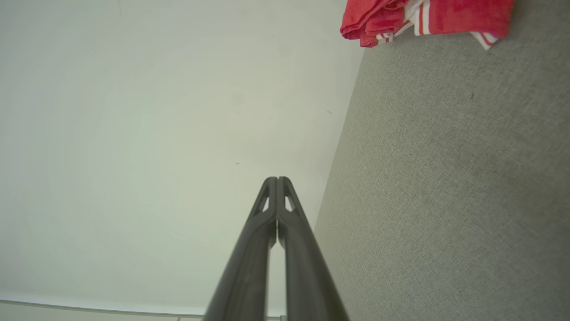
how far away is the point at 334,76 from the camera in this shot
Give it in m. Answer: ~0.508 m.
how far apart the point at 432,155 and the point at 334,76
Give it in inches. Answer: ~14.9 in.
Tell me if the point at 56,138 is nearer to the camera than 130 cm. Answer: Yes.
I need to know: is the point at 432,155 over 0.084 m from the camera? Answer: Yes.
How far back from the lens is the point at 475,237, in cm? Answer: ~15.0 cm.
